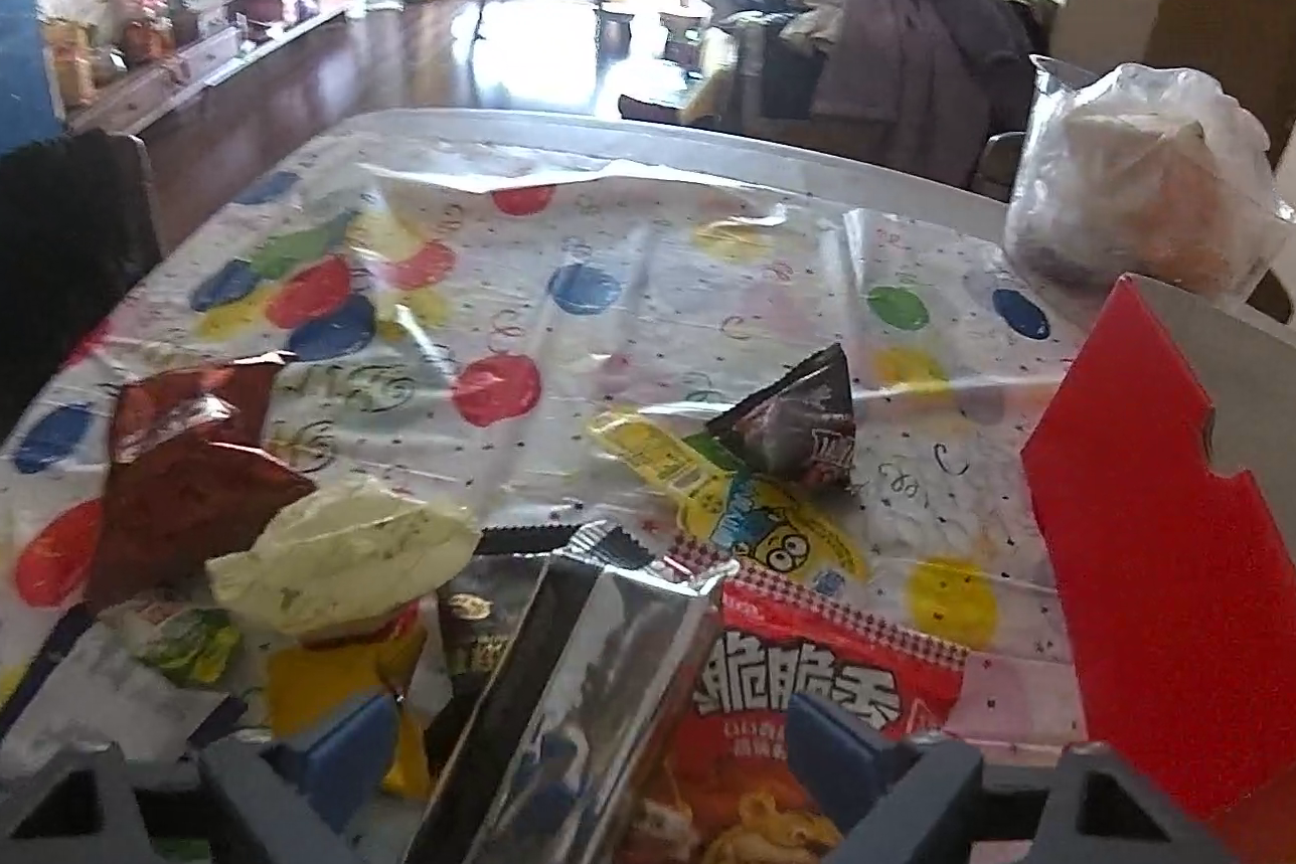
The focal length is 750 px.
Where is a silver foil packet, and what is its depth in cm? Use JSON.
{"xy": [529, 809], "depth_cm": 16.5}
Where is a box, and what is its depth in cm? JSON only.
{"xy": [1223, 491], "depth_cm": 17.5}
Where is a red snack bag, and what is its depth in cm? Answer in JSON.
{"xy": [724, 823], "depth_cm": 17.2}
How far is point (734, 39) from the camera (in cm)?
175.7
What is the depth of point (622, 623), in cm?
17.5
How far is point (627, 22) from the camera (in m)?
3.300
